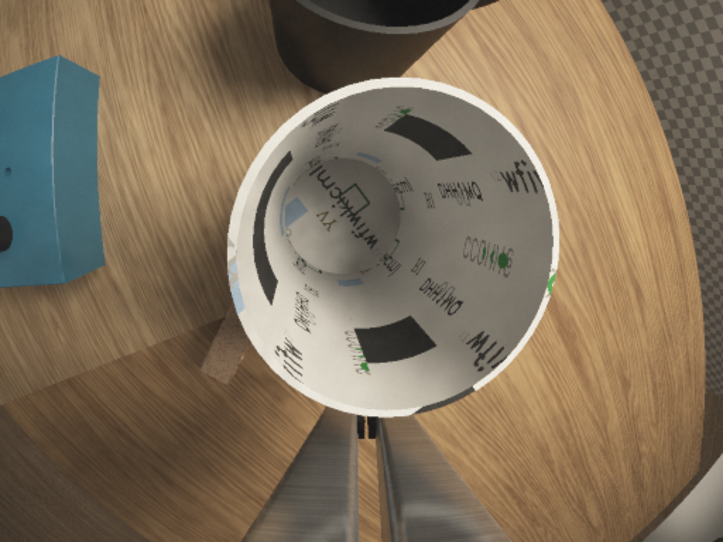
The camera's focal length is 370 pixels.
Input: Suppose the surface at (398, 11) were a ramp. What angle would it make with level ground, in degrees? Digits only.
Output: 1
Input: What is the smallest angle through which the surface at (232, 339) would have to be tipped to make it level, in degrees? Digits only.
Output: 0
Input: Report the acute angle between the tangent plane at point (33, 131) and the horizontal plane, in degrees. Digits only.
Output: 0
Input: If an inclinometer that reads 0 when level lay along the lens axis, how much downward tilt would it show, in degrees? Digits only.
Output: 74
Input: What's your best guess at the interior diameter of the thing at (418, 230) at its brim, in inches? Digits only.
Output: 2.5
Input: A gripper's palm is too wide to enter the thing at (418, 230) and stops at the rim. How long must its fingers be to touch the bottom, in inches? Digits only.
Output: 4.3
